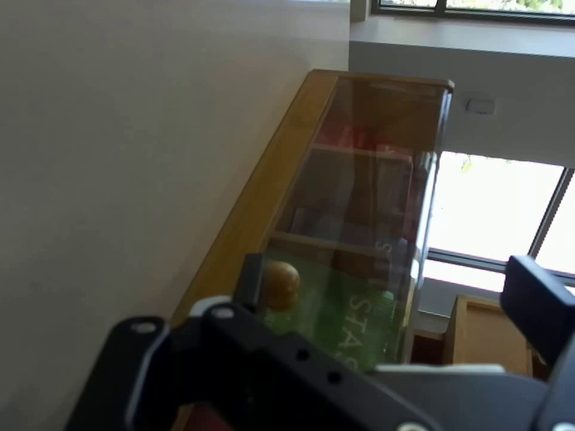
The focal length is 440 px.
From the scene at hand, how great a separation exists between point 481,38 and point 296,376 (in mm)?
2278

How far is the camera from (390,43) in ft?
6.66

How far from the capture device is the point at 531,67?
6.188 feet

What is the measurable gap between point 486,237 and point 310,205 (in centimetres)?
300.6

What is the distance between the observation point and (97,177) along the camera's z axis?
122 mm

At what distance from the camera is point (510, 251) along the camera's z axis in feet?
9.64

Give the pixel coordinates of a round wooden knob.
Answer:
(283, 284)

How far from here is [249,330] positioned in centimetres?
10.7

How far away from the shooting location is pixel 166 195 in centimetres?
15.6

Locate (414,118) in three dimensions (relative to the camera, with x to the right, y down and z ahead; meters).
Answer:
(0.078, -0.060, 0.268)

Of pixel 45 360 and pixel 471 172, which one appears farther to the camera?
pixel 471 172

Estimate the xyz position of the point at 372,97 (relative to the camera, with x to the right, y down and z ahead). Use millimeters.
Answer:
(55, -76, 281)

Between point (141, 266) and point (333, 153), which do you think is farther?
point (333, 153)

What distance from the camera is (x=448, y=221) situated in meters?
2.93

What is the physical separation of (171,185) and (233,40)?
0.07 m

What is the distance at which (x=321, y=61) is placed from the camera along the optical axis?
1.056ft

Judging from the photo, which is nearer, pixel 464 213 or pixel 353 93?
pixel 353 93

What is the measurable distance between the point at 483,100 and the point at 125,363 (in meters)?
2.23
